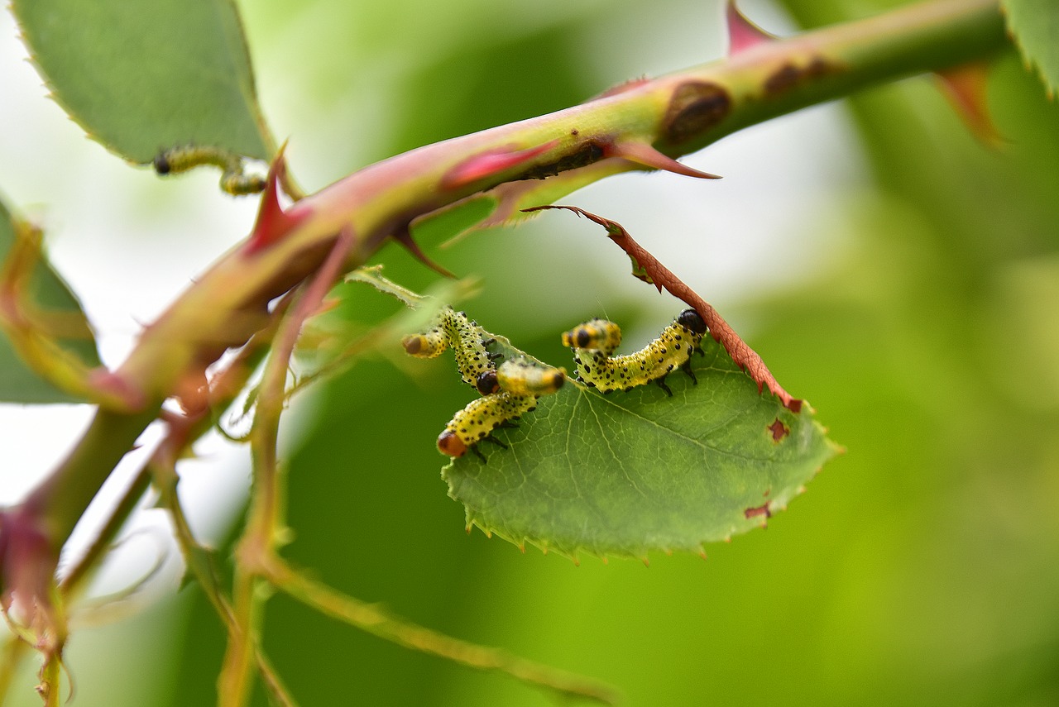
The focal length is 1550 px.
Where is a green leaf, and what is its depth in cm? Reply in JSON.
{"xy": [642, 464], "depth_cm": 11.9}
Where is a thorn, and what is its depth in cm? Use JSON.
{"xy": [491, 164], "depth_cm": 10.9}
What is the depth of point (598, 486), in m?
0.12
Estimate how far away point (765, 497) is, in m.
0.12
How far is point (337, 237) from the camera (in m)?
0.11
